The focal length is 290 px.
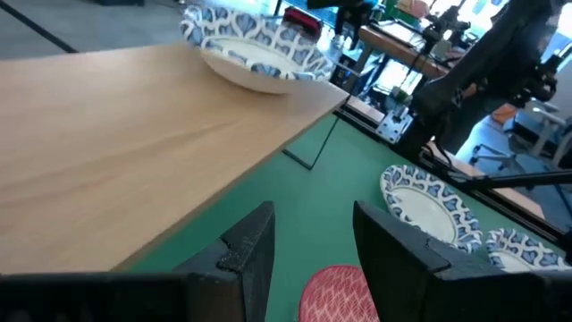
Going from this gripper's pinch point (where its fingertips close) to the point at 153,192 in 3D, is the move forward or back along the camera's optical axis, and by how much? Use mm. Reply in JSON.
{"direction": "forward", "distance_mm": 70}

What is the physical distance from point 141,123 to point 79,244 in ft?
0.362

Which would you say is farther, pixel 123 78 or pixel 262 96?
pixel 262 96

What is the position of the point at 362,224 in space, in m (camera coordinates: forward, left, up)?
(0.095, -0.024, -0.020)

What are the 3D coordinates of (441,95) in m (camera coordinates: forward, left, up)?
(0.583, -0.309, 0.140)

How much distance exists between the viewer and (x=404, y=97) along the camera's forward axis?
283.4 centimetres

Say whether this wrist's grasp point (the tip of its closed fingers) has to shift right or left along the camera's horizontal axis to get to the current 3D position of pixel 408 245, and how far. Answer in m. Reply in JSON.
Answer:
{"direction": "right", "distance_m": 0.019}

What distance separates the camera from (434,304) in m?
0.058

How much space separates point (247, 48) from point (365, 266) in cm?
36.7

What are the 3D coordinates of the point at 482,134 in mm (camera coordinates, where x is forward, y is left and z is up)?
(3675, -2480, 380)

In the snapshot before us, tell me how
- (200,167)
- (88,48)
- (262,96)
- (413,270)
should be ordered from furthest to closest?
(88,48) → (262,96) → (200,167) → (413,270)

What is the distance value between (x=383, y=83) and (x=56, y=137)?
3240 mm

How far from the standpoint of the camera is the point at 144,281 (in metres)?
0.035

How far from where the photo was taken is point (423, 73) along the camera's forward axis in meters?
1.806

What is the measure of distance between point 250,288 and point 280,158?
1.466 feet

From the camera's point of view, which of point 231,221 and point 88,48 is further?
point 88,48

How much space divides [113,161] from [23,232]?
63mm

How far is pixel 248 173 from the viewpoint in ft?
0.775

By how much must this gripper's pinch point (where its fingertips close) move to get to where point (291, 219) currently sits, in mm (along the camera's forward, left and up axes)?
(302, 6, -59)

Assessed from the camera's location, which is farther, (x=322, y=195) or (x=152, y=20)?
(x=152, y=20)

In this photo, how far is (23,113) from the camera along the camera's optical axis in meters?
0.189

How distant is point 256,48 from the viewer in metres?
0.406

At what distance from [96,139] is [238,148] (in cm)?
10.1

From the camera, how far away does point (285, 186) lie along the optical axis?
18.11 inches

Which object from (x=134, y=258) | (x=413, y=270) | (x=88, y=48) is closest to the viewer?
(x=413, y=270)

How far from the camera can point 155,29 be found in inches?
106.23

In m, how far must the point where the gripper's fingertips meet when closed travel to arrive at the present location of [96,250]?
0.111
